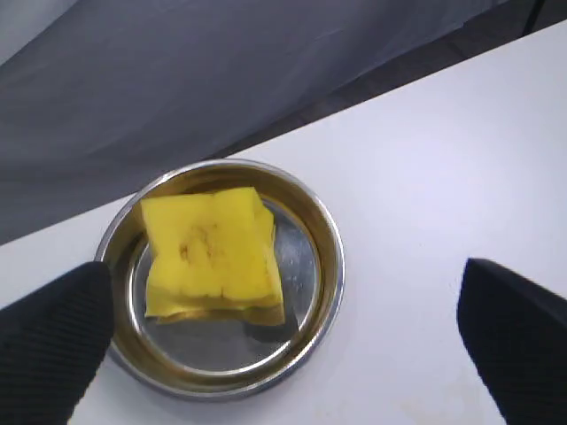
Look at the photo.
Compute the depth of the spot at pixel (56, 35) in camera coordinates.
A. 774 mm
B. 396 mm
A
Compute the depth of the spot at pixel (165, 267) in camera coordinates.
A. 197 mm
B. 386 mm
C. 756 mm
B
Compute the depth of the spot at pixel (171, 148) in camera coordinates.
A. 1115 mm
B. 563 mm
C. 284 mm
A
